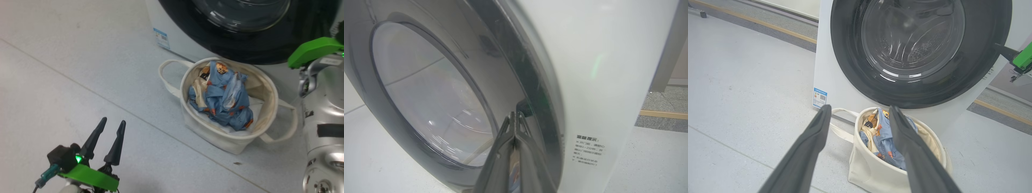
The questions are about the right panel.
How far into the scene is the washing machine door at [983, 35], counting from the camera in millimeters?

337 millimeters

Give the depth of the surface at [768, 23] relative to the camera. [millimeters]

1441 millimeters

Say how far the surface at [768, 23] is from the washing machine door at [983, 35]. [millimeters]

1758 millimeters

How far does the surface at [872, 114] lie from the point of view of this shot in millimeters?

538 millimeters

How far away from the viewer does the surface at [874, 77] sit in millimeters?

509 millimeters

